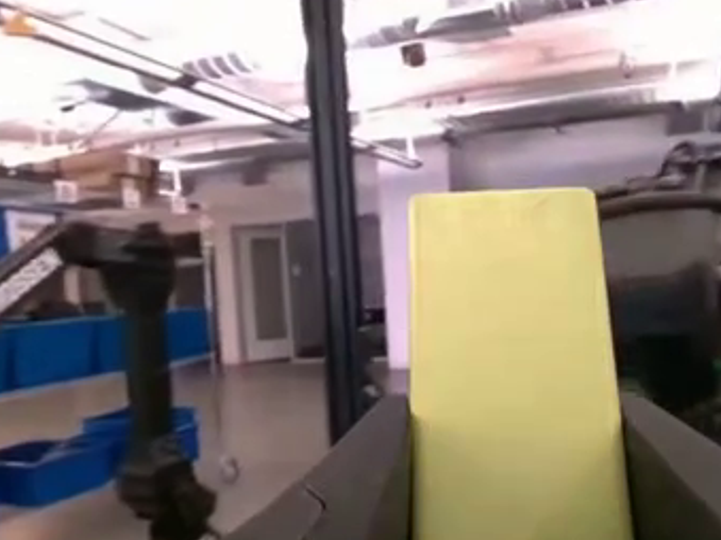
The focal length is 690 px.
For the point at (264, 49) and the point at (560, 360), which is farther from the camera?
the point at (264, 49)
depth from camera for the point at (5, 152)
461 cm
Depth estimate for the point at (260, 30), please.
429 cm
Where along the depth axis is the point at (235, 207), counting from the camera?
491 cm
